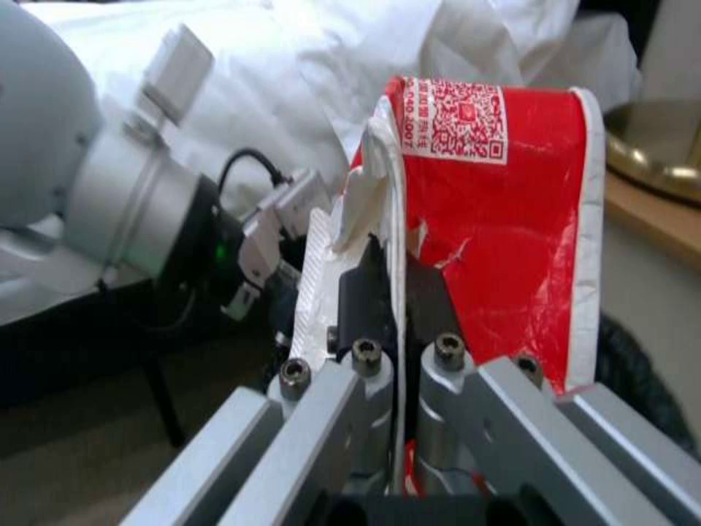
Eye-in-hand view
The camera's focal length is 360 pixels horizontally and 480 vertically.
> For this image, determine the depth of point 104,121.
224 mm
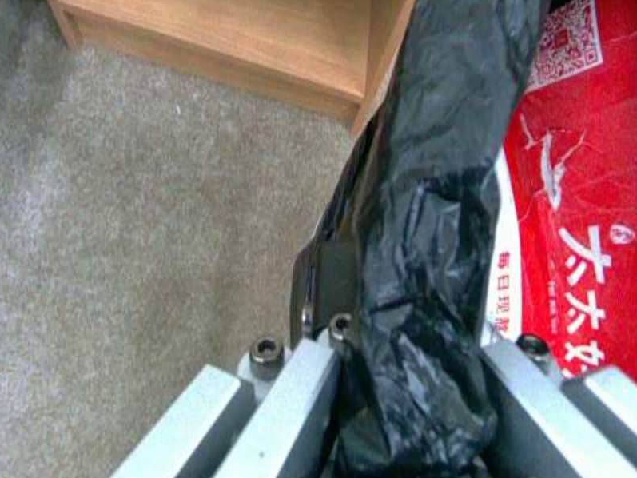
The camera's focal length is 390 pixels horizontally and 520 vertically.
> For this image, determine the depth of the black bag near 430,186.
73 mm
